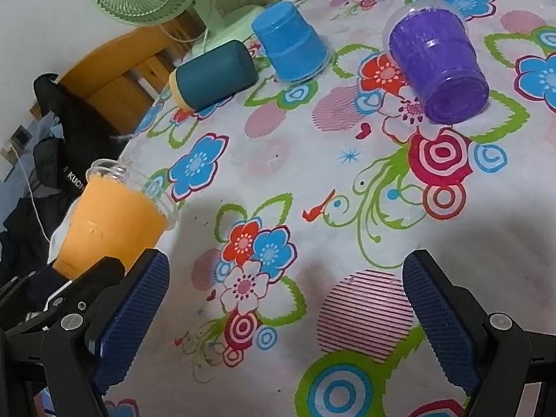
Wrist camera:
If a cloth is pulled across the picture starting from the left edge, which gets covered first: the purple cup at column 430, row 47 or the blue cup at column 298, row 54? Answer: The blue cup.
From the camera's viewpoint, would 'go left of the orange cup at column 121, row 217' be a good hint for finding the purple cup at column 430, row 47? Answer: No.
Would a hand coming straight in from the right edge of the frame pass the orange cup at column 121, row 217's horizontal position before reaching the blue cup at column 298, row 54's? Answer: No.
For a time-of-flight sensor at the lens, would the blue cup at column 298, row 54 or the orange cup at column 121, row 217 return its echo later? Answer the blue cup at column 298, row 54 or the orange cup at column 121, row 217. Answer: The blue cup.
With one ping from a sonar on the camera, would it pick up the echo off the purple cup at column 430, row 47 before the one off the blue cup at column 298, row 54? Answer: Yes.
